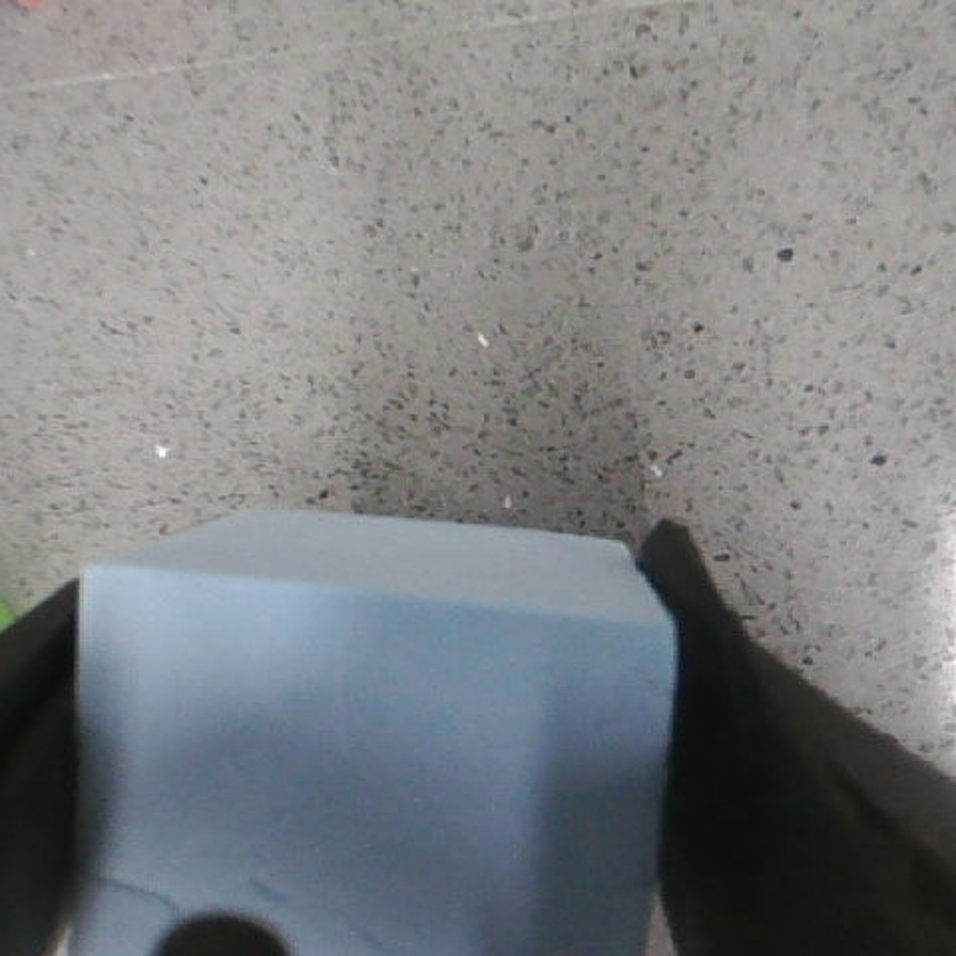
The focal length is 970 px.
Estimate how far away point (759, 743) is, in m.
0.09
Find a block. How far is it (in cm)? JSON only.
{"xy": [373, 735], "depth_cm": 9.1}
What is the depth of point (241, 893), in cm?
9.1
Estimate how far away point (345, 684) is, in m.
0.09
